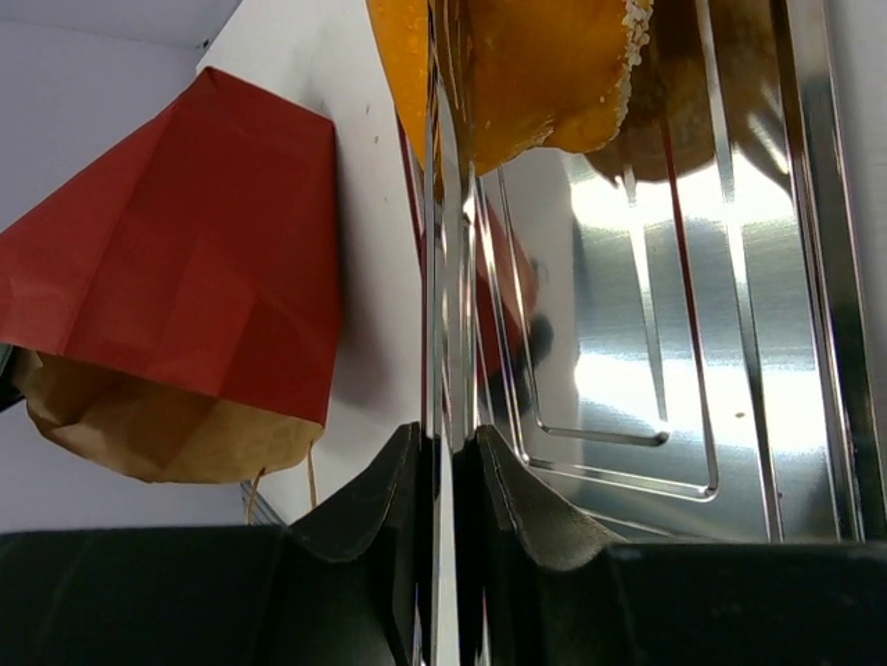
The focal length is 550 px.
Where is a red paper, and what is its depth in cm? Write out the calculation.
Pixel: (180, 267)
Edges: (54, 193), (337, 264)
Size in pixels = √((337 − 54)² + (264 − 193)²) = 292 px
True size ≈ 22.4 cm
Depth = focal length × true size ÷ size in pixels = 550 × 22.4 ÷ 292 = 42.2 cm
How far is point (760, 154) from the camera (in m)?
0.194
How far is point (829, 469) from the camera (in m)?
0.192
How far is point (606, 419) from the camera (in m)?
0.276
